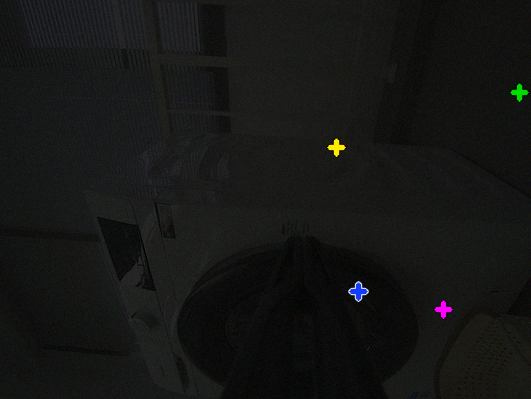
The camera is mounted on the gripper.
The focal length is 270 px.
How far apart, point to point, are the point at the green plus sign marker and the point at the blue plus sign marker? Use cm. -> About 57.3 centimetres.
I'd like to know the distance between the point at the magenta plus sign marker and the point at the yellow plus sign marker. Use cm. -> About 47.6 centimetres.
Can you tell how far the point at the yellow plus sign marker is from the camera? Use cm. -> About 75.1 centimetres.
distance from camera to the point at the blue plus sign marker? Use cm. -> About 44.9 centimetres.
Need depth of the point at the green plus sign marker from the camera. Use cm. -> About 54.6 centimetres.
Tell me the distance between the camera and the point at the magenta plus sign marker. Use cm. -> About 49.0 centimetres.
